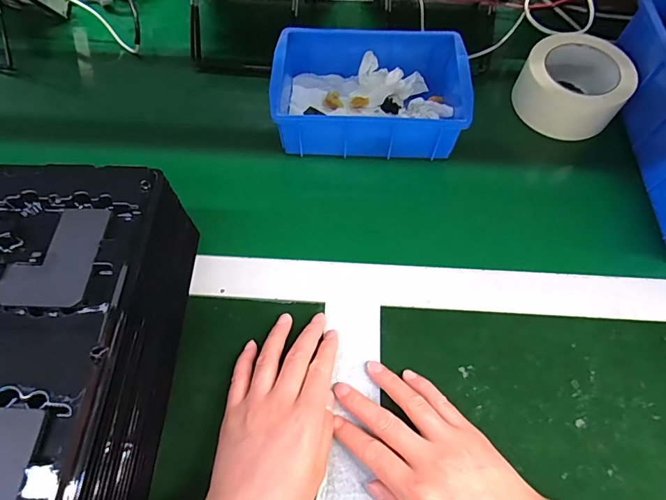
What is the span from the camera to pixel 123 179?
1.007 ft

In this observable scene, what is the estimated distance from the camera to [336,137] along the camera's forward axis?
42.8 centimetres

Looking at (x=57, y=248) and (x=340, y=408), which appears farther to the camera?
(x=340, y=408)

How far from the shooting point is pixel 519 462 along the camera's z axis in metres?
0.326

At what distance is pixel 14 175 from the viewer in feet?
1.016

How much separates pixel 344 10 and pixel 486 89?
22.4 cm

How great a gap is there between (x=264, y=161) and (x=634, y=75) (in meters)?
0.402

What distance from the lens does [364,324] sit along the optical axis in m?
0.376

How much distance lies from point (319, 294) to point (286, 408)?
11.3 cm

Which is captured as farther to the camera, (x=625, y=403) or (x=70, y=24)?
(x=70, y=24)

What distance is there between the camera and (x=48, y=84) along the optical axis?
55.9cm

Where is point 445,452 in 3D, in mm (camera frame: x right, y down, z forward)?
(80, 145, 296)

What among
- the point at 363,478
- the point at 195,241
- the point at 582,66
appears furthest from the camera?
the point at 582,66

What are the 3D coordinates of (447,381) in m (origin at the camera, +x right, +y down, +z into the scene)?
(0.098, 0.112, 0.354)

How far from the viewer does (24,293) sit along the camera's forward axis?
276mm

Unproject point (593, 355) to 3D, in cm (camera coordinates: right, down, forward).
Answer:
(22.6, 9.2, 36.0)

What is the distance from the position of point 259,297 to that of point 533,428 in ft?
0.845

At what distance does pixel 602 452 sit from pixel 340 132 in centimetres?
35.9

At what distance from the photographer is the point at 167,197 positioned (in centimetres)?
33.6

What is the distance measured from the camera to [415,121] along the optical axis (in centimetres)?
41.0

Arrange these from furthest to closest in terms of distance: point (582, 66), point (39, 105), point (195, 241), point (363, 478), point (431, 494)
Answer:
1. point (39, 105)
2. point (582, 66)
3. point (195, 241)
4. point (363, 478)
5. point (431, 494)

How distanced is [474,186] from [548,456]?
0.273 m

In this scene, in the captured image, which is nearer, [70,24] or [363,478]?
[363,478]
